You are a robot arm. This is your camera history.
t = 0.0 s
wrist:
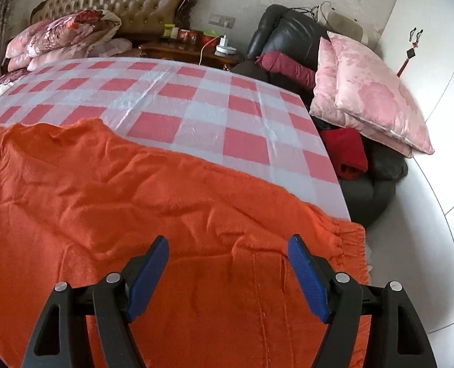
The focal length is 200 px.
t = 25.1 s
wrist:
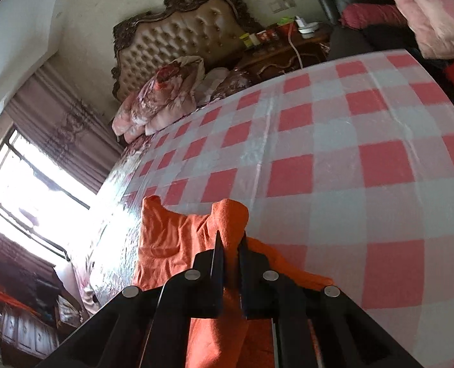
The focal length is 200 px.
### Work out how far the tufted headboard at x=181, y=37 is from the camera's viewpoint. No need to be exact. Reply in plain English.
The distance between the lens and the tufted headboard at x=181, y=37 is 125 centimetres.

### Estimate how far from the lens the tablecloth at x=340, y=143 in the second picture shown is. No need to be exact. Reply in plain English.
Seen from the camera, the tablecloth at x=340, y=143 in the second picture shown lies at a depth of 20 centimetres.

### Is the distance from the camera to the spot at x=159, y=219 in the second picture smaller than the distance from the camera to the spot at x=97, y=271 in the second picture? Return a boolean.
True

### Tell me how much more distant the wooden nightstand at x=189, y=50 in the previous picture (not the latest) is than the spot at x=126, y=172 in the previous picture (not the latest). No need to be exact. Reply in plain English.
Relative to the spot at x=126, y=172 in the previous picture (not the latest), the wooden nightstand at x=189, y=50 in the previous picture (not the latest) is further back by 74 centimetres.

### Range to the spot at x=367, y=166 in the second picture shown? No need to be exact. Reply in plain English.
The scene depth at the spot at x=367, y=166 in the second picture shown is 17 centimetres.

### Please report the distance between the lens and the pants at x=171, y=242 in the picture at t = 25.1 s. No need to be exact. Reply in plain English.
Looking through the camera, the pants at x=171, y=242 in the picture at t = 25.1 s is about 21 centimetres away.

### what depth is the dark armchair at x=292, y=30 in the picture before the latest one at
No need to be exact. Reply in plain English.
Along the camera's viewing axis, the dark armchair at x=292, y=30 in the picture before the latest one is 77 centimetres out.

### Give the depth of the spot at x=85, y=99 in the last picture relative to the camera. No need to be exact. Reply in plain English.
The spot at x=85, y=99 in the last picture is at a depth of 214 centimetres.

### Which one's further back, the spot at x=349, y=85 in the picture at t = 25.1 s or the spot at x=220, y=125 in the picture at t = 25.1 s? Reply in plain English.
Depth comparison of the spot at x=349, y=85 in the picture at t = 25.1 s and the spot at x=220, y=125 in the picture at t = 25.1 s: the farther is the spot at x=220, y=125 in the picture at t = 25.1 s.

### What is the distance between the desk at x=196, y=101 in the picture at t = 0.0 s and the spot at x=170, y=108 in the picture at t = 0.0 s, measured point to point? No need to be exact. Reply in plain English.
distance from the desk at x=196, y=101 in the picture at t = 0.0 s to the spot at x=170, y=108 in the picture at t = 0.0 s is roughly 5 centimetres

